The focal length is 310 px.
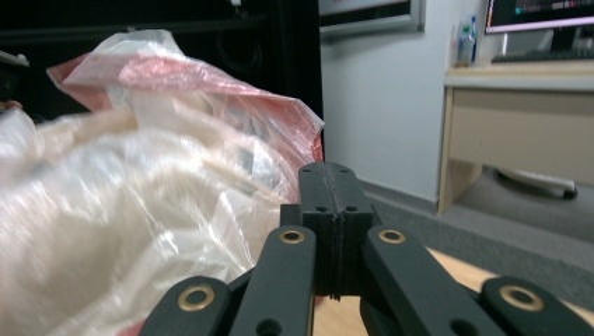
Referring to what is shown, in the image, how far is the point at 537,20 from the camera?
1342mm

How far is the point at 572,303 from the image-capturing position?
1027 mm

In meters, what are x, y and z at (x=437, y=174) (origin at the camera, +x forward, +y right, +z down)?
(1.511, 0.706, 0.033)

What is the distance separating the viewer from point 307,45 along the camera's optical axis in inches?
57.86

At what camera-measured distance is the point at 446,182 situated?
1522 millimetres

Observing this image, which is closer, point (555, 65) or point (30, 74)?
point (30, 74)

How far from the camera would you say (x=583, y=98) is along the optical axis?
1037mm

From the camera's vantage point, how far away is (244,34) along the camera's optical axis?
59.30 inches

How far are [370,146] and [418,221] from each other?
0.484m

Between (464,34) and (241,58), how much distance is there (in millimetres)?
1019

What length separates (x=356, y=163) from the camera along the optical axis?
1.851 m

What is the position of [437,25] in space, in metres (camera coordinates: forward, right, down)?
(1.272, 0.596, -0.597)

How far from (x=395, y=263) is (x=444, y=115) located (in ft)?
4.956

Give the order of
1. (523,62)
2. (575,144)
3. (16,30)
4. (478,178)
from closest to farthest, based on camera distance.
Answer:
(16,30) < (575,144) < (523,62) < (478,178)

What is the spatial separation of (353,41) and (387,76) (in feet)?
0.854

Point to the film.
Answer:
(160,210)

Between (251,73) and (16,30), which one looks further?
(251,73)

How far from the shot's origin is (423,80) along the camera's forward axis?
1391 millimetres
